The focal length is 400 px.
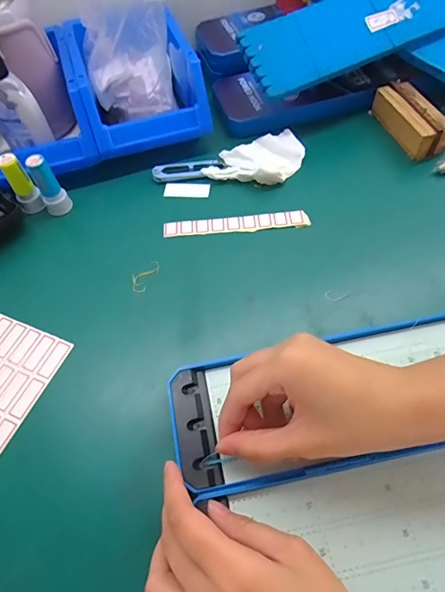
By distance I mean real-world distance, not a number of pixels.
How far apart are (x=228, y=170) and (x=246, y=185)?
0.081ft

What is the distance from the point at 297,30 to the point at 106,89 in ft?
0.68

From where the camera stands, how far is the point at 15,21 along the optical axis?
1.267ft

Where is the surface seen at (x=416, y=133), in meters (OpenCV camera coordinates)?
(0.198, -0.165, 0.412)

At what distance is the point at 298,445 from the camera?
23.7cm

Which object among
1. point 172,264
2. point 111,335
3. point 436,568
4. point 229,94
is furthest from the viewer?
point 229,94

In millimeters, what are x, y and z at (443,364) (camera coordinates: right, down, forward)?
(128, 40, 235)

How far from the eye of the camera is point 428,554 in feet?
0.78

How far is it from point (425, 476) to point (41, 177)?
0.39 meters

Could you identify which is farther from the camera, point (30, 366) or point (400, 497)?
point (30, 366)

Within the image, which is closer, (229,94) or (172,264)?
(172,264)

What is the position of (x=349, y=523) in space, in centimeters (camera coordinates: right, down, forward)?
(7.8, 14.0, 24.8)

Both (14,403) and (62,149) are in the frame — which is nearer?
(14,403)

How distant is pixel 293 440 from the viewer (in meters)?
0.24

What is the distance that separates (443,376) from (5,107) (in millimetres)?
431

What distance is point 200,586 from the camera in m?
0.20

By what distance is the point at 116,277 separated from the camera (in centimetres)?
36.5

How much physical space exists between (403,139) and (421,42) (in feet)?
0.34

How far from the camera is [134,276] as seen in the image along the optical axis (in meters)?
0.36

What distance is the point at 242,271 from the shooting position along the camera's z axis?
0.36 metres

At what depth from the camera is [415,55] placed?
0.43 metres

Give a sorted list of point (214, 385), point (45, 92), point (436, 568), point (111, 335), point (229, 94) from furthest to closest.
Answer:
point (229, 94)
point (45, 92)
point (111, 335)
point (214, 385)
point (436, 568)

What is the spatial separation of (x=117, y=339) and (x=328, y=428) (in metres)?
0.18
